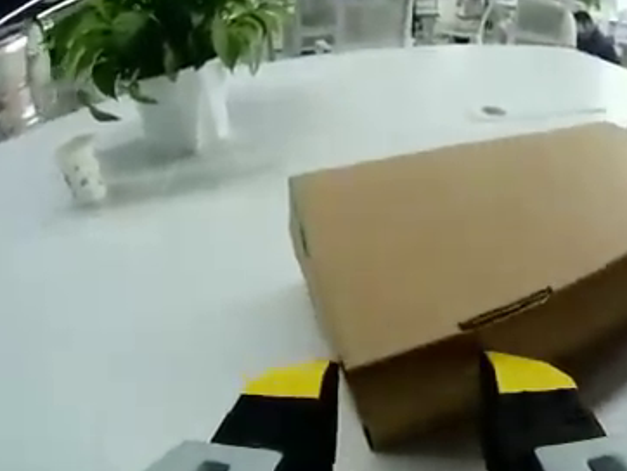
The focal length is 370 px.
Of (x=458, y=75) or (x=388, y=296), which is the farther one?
(x=458, y=75)

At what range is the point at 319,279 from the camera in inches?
5.92

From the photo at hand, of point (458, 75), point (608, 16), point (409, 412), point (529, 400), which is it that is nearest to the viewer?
point (529, 400)

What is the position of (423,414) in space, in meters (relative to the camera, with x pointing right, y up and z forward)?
(0.048, -0.088, 0.157)

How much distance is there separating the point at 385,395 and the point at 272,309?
157 mm

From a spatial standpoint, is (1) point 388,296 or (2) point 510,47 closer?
(1) point 388,296

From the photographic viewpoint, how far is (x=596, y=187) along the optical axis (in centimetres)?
16.2

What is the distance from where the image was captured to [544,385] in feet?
0.25

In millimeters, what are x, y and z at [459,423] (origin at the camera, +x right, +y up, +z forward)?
(77, -111, 181)

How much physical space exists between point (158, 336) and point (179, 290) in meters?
0.05

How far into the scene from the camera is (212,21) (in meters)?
0.35

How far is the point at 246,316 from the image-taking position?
275 mm

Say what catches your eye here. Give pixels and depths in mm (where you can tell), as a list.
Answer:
- shoe box (497, 257): 137 mm
- white bench (56, 319)

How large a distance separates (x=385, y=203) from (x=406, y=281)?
5.6cm

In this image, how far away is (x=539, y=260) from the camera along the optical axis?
0.13 m

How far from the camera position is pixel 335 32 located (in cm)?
183.6

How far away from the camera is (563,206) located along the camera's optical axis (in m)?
0.15

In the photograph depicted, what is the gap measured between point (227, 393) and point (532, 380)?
0.643ft
